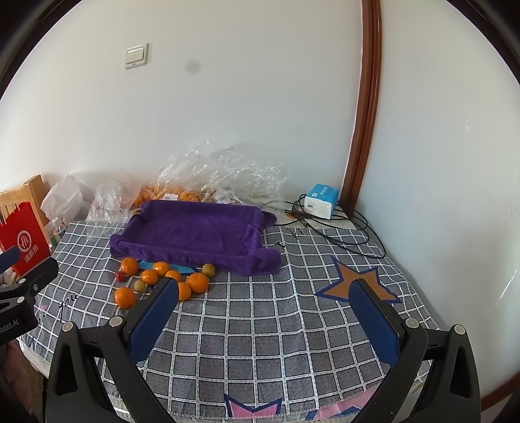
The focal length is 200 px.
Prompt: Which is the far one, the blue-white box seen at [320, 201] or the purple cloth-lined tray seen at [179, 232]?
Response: the blue-white box

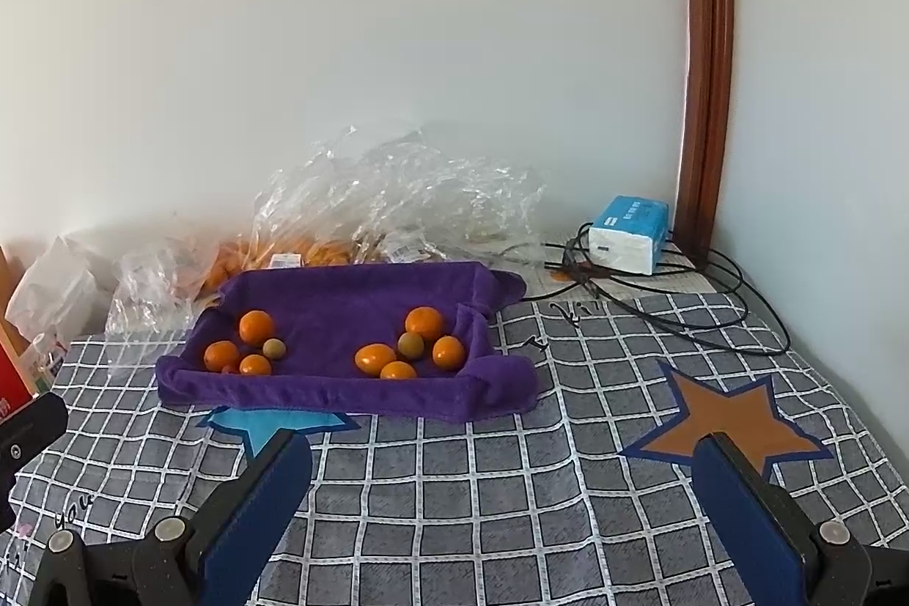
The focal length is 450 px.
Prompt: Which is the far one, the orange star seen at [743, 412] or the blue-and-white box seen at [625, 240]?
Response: the blue-and-white box

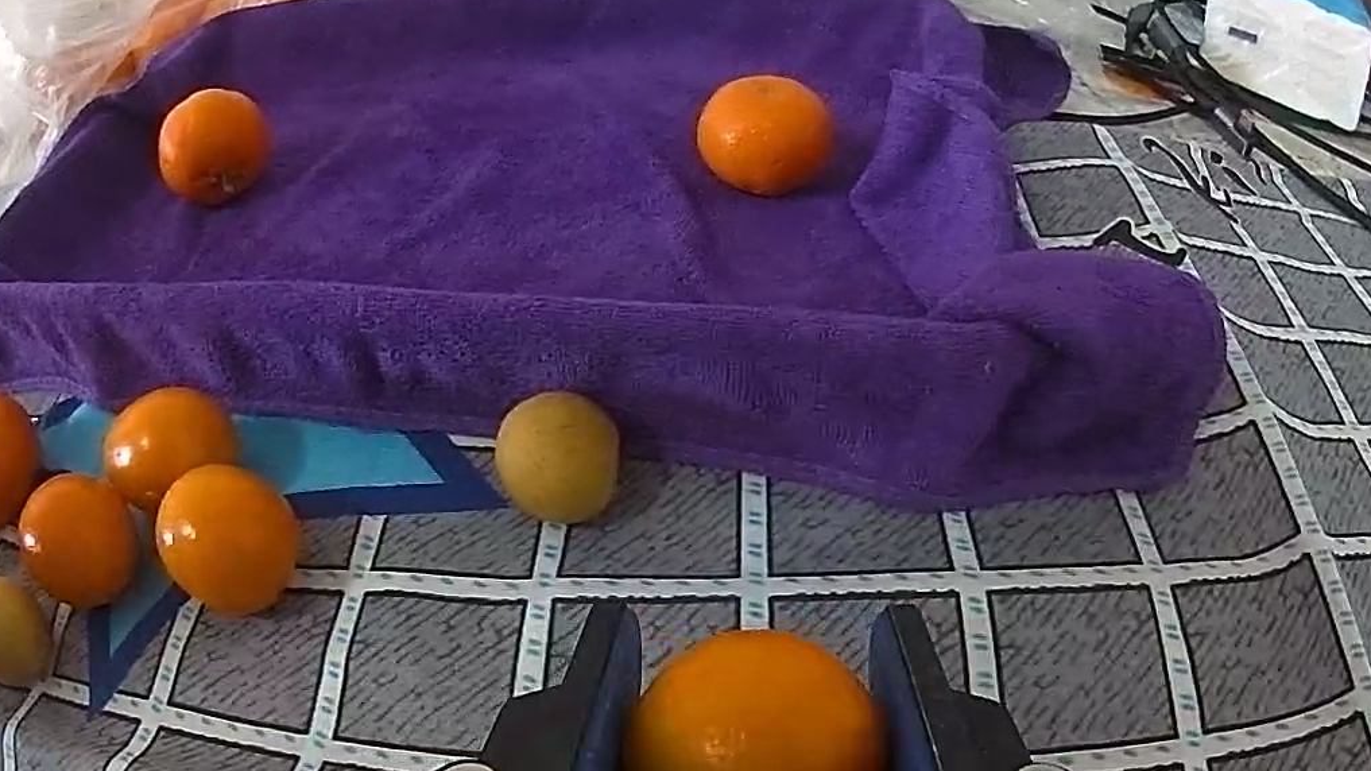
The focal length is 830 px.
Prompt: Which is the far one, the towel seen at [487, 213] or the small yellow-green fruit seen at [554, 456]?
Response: the towel

